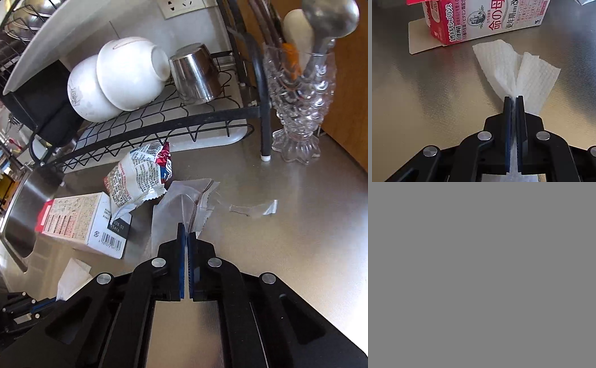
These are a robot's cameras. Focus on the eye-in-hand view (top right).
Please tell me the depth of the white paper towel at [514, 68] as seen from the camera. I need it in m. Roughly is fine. Roughly 0.15 meters
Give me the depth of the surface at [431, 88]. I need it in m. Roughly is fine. Roughly 0.15 meters
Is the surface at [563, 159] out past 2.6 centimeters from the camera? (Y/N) Y
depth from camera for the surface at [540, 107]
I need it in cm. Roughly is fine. Roughly 14 centimeters
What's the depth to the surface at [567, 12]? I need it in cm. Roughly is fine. Roughly 20 centimeters
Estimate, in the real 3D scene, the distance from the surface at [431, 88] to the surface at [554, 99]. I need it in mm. Roughly 109 millimeters
